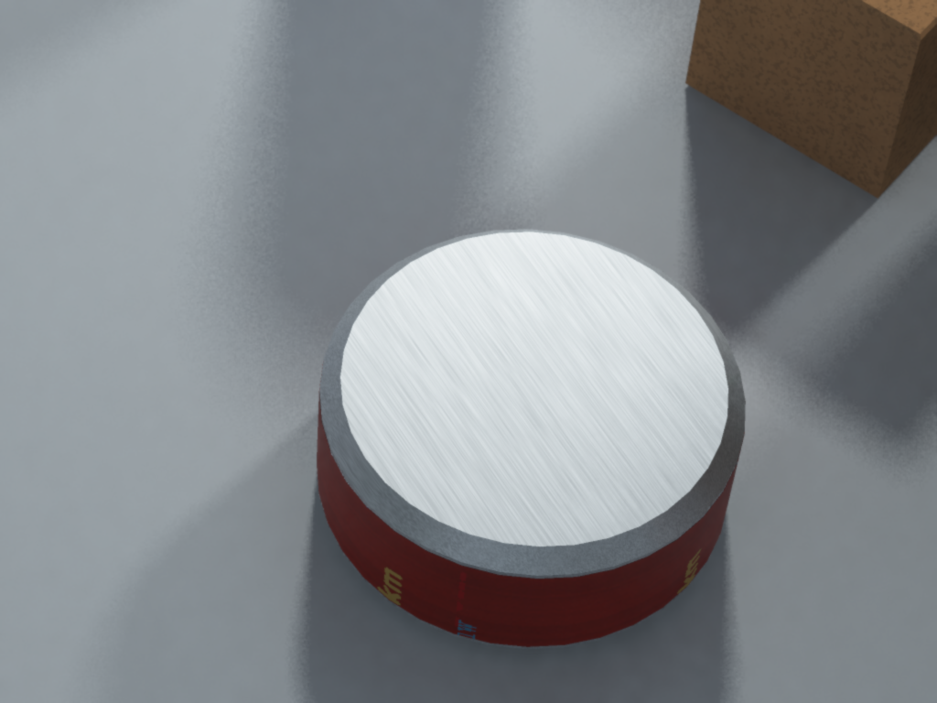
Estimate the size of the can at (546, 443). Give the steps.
Actual span ≈ 8.3 cm
Edge pixels: (319, 389), (731, 487)
Apparent span = √((731 - 319)² + (487 - 389)²) = 423 px
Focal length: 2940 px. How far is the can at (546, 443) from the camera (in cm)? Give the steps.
Distance from the camera = focal length × actual span / apparent span = 2940 × 8.3 / 423 = 57.7 cm
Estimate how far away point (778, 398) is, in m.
0.627
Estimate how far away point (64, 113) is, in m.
0.663
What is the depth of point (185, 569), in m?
0.592
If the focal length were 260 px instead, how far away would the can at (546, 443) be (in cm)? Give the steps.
Distance from the camera = focal length × actual span / apparent span = 260 × 8.3 / 423 = 5.1 cm
